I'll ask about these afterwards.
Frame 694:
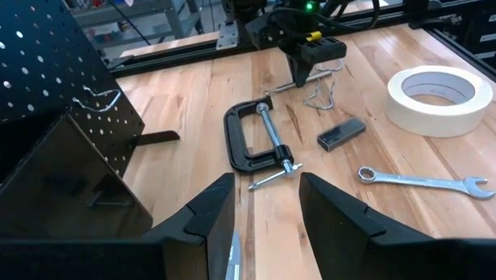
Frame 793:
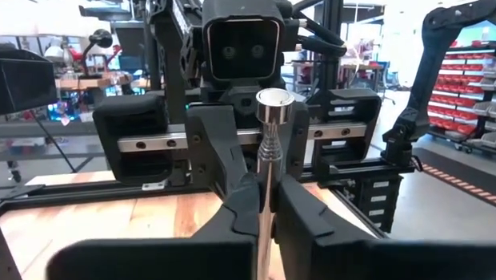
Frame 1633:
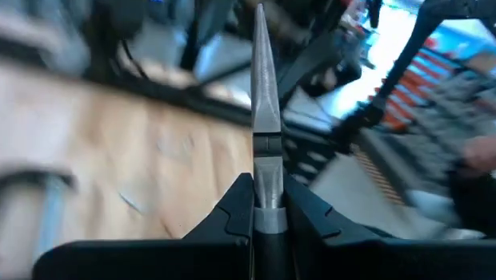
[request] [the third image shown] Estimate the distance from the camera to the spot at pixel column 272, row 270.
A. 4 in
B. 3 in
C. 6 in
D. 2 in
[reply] B
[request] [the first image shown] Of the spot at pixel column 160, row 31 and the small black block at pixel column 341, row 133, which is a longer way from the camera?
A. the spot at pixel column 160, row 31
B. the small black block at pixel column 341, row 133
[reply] A
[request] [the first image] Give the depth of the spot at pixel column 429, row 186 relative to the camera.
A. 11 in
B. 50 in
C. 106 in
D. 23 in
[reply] A
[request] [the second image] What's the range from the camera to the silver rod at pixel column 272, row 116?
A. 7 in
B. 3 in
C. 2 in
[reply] B
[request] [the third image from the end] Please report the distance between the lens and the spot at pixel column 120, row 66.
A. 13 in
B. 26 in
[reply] B
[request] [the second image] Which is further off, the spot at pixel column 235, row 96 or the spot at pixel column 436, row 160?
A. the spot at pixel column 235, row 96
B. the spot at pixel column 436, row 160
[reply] B
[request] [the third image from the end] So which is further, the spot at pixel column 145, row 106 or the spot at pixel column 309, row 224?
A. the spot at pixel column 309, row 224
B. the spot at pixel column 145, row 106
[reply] B
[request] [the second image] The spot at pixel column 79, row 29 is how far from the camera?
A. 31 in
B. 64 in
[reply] B
